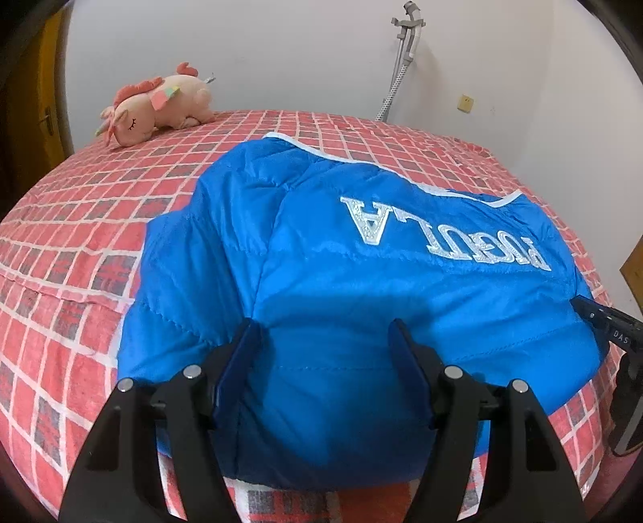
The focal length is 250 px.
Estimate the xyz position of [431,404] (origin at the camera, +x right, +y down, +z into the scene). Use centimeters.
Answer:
(3.3, 4.2, 6.1)

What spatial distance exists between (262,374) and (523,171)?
1.716 meters

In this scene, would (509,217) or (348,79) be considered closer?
(509,217)

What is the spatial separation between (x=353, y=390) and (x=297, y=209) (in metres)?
0.108

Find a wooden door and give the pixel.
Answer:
[44,101]

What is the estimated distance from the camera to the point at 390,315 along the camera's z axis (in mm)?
118

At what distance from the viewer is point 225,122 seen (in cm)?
50.8

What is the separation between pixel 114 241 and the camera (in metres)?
0.183

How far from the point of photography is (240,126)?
18.76 inches

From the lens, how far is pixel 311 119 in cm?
58.5

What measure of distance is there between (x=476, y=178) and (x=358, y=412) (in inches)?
22.11

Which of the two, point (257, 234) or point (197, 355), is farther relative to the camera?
point (257, 234)

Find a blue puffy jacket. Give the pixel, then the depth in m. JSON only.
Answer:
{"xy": [361, 273], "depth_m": 0.127}

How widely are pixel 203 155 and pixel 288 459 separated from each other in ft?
1.336

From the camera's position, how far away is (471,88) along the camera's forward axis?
0.852 meters

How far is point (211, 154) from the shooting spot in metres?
0.344

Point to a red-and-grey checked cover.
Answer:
(80, 249)

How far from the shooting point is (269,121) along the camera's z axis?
20.71 inches

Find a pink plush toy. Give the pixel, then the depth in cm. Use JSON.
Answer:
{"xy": [157, 105], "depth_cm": 36.2}

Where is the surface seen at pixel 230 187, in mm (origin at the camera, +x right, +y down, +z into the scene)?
(-63, -52, 153)

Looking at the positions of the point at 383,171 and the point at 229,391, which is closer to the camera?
the point at 229,391
